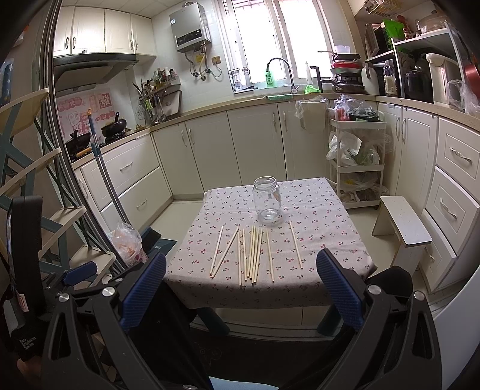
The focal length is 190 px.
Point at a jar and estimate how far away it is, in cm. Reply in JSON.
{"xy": [267, 199], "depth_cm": 54.4}
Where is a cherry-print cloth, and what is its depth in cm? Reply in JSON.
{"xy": [322, 224], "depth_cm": 49.6}
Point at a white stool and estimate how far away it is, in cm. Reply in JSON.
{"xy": [397, 217], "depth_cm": 63.2}
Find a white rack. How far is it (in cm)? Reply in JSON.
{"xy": [340, 125], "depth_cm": 87.6}
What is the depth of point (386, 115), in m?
0.809
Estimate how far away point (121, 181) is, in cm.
117.7
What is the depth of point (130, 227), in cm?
85.5
